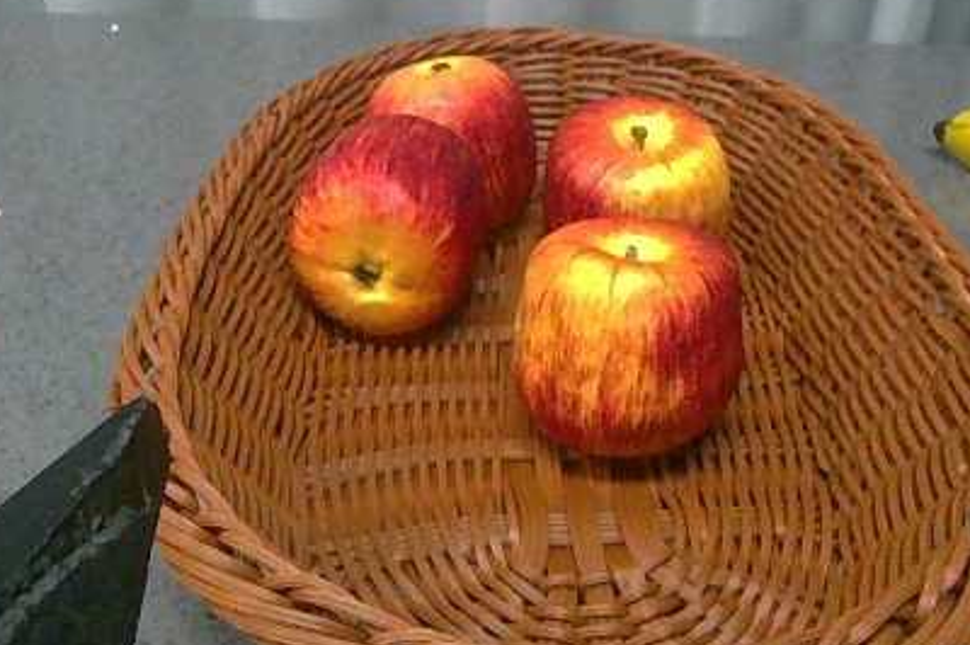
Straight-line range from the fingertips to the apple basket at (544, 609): 164 millimetres.
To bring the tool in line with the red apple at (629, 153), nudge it right.
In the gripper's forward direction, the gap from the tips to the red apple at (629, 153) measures 227 millimetres.
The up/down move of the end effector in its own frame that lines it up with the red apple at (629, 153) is 84 millimetres down.
